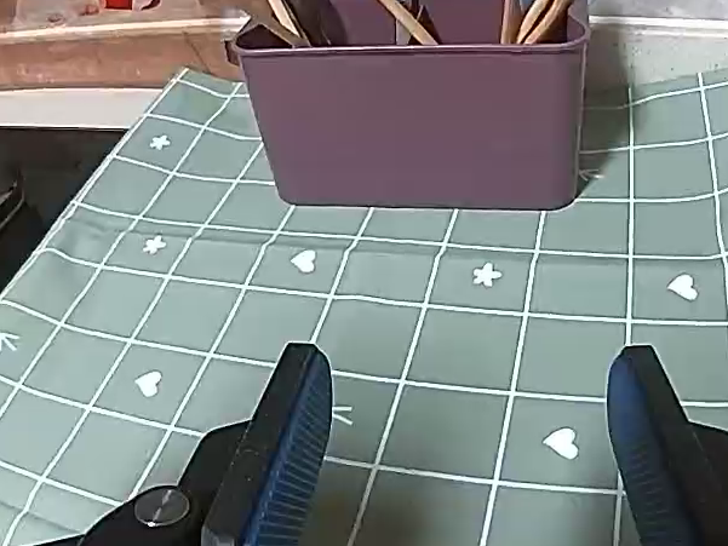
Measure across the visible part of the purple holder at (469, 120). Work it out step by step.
True span ≈ 18.1 cm
Edge pixels: (250, 95), (582, 95)
Span in the image = 582 − 250 = 332 px
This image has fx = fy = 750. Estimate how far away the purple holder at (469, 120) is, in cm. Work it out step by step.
Distance = focal length × true span / span in the image = 750 × 18.1 / 332 = 40.9 cm
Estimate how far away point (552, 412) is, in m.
0.306
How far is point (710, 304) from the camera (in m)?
0.348
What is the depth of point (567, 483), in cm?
27.6
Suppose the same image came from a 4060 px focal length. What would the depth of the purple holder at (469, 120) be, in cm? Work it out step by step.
Distance = focal length × true span / span in the image = 4060 × 18.1 / 332 = 221.3 cm
